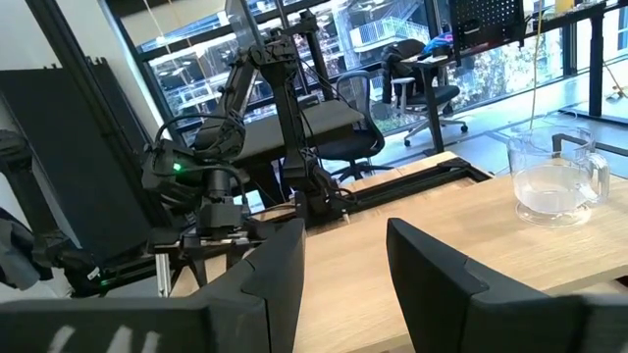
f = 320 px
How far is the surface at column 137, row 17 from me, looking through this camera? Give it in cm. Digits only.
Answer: 344.1
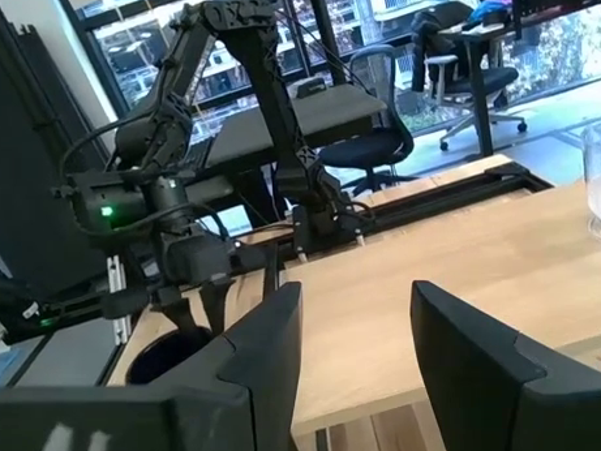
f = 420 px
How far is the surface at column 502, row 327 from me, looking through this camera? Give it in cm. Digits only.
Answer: 7.6
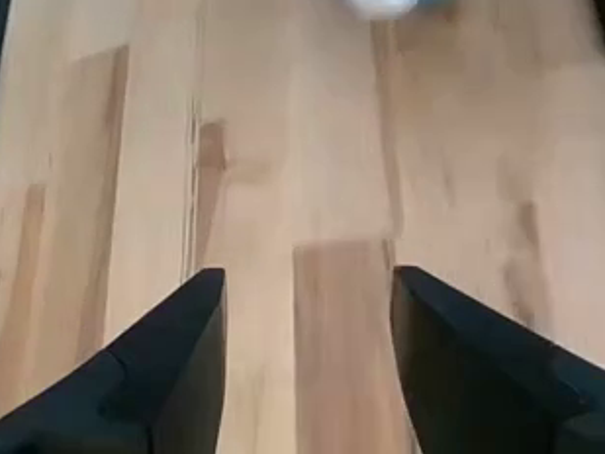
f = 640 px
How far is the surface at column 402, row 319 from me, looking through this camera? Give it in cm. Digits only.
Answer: 10.1
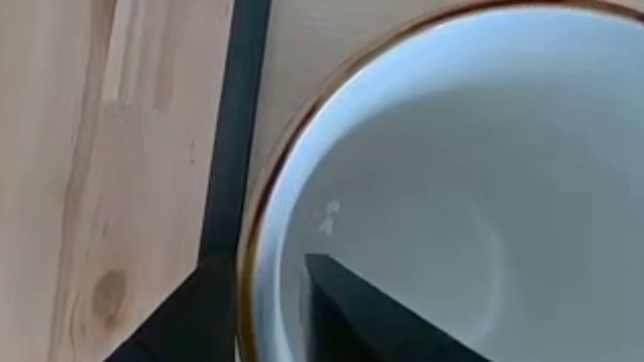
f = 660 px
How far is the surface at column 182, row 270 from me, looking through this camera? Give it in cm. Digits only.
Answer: 35.7
